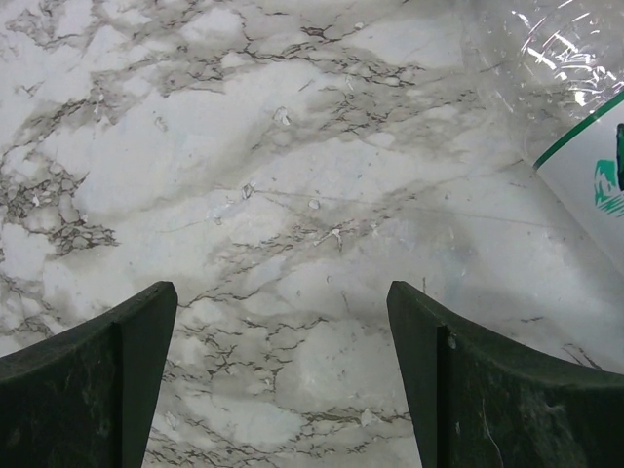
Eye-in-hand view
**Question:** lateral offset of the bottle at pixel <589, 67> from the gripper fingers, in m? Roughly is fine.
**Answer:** 0.13 to the right

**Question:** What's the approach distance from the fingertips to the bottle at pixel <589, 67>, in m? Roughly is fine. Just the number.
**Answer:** 0.08

